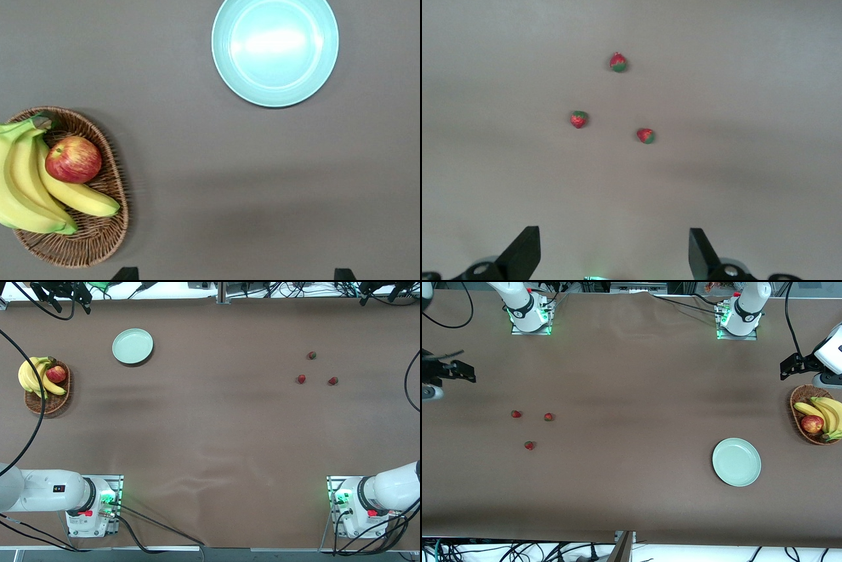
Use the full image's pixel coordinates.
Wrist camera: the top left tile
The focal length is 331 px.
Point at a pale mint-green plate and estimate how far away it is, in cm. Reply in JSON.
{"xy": [275, 41], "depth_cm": 52.6}
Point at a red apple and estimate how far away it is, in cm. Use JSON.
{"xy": [73, 160], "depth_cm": 49.5}
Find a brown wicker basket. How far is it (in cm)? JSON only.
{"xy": [94, 241], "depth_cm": 57.8}
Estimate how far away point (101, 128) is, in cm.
55.6
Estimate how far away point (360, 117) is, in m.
0.549
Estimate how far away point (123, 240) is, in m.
0.587
